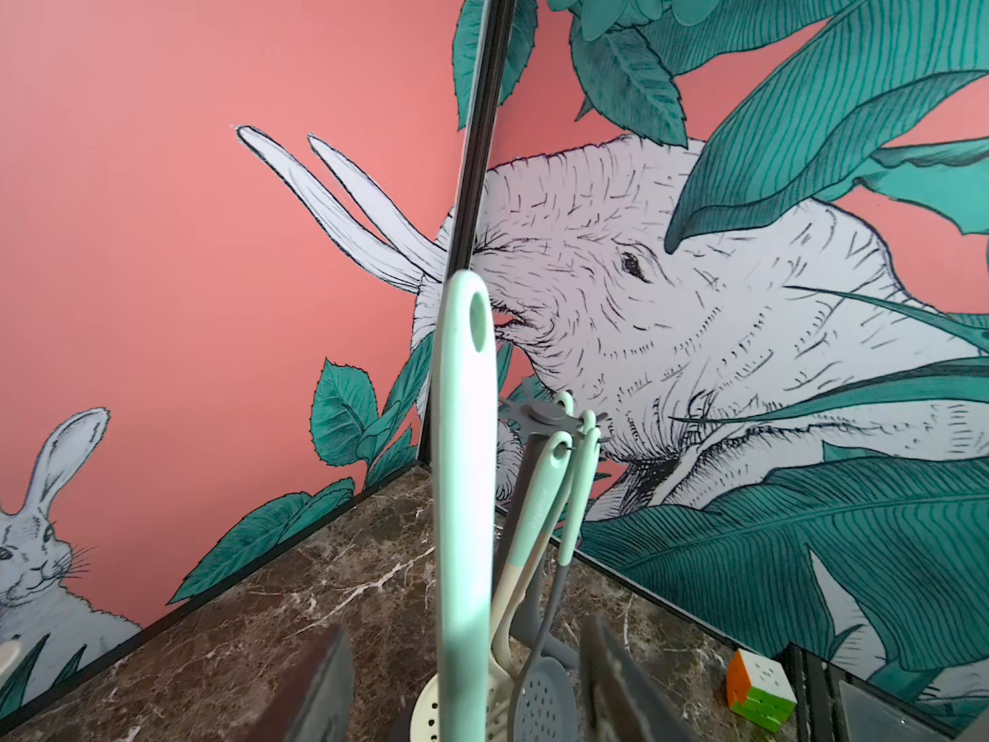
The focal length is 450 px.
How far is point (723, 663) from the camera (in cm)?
67.2
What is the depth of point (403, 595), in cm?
67.3
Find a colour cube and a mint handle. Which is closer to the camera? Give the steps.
Colour cube: pixel (759, 688), depth ≈ 58.1 cm
Mint handle: pixel (461, 486), depth ≈ 6.3 cm
Depths: 6.3 < 58.1
Closer to the camera: mint handle
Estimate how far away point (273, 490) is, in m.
0.698
